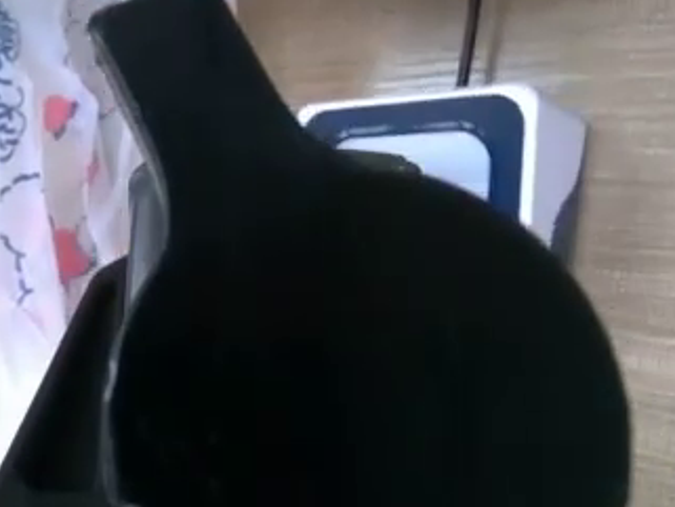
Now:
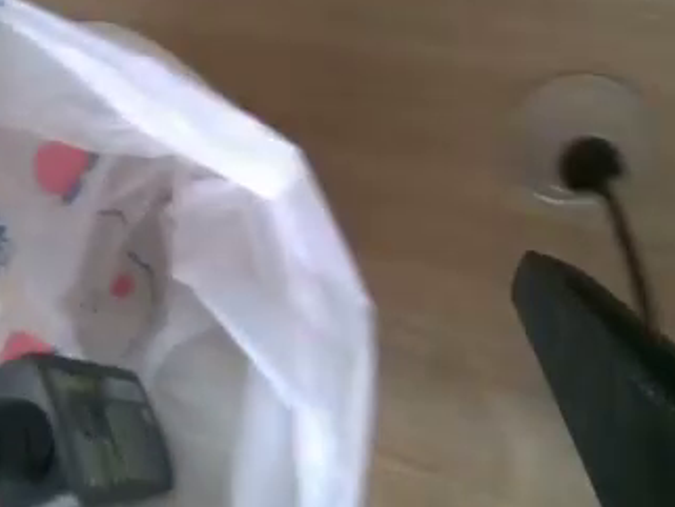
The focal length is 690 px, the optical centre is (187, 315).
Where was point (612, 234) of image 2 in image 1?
out of view
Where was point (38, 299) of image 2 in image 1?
[44, 58]
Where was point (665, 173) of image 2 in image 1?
out of view
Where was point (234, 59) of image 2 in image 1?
out of view
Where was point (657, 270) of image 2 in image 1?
out of view
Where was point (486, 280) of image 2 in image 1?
out of view
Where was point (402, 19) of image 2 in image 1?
out of view
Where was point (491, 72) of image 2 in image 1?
out of view
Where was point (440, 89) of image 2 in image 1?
out of view
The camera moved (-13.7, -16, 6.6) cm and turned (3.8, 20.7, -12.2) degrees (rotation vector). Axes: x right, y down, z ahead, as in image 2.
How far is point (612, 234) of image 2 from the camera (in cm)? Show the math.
In image 1: out of view, so can't triangulate
Depth ≈ 28.2 cm
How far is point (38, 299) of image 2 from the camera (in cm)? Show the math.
In image 1: (44, 58)
Lens distortion: small
With the camera's turn undone = (44, 58) rotated by (-3.8, -20.7, 12.2) degrees = (-176, 22)
Disparity in y = 22 − 299 = -277 px
Pixels from centre = 22 − 315 = -293 px
Depth = (focal length × move down − pixels from centre × move ahead) / disparity = (690 × (-16) − (-293) × 6.6) / (-277) = (-11040 − (-1933.8)) / (-277) = -9106.2 / (-277) = 32.9 cm
